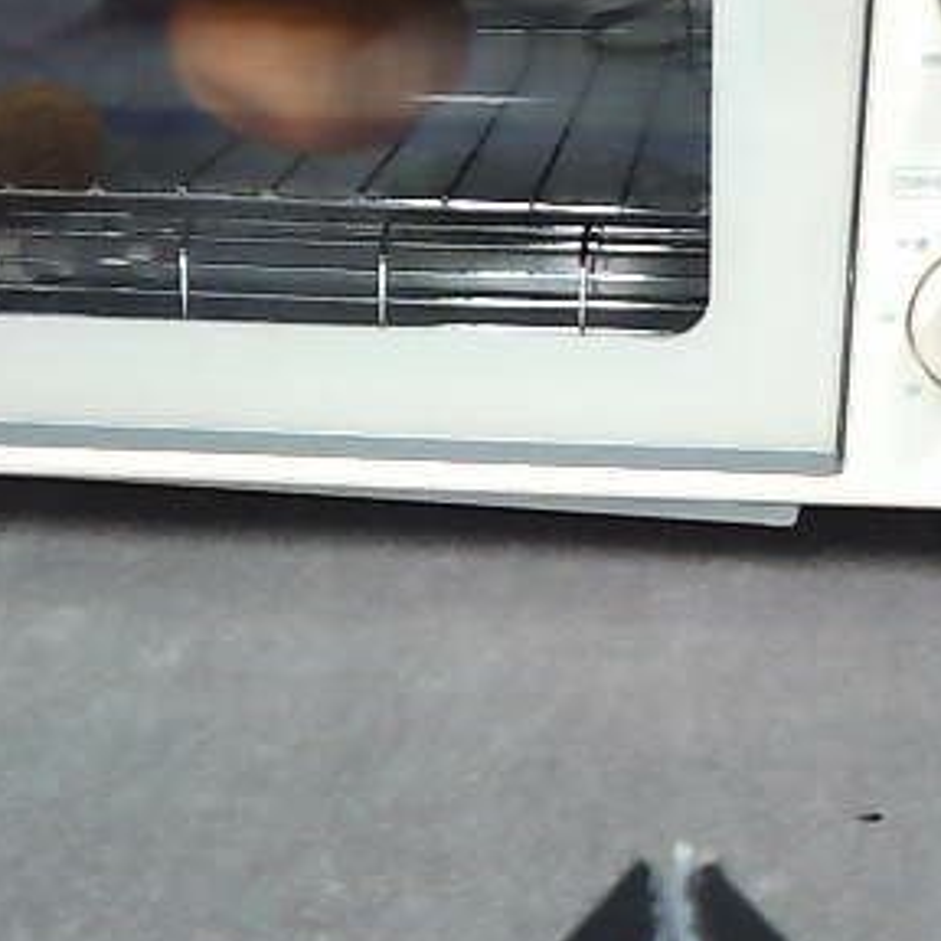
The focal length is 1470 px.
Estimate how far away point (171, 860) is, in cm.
30.2
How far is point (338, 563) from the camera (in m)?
0.399
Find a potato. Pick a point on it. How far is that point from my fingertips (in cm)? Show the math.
Where the fingertips would meet: at (684, 893), depth ~ 13.4 cm
Potato: at (318, 34), depth ~ 32.7 cm
Forward = object depth - fingertip depth = 32.7 - 13.4 = 19.3 cm
Right of the fingertips ~ -8.1 cm
Down from the fingertips ~ -15.3 cm
Total distance = sqrt(forward**2 + right**2 + down**2) = sqrt(19.3**2 + (-8.1)**2 + (-15.3)**2) = 25.9 cm
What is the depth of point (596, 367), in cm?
36.5
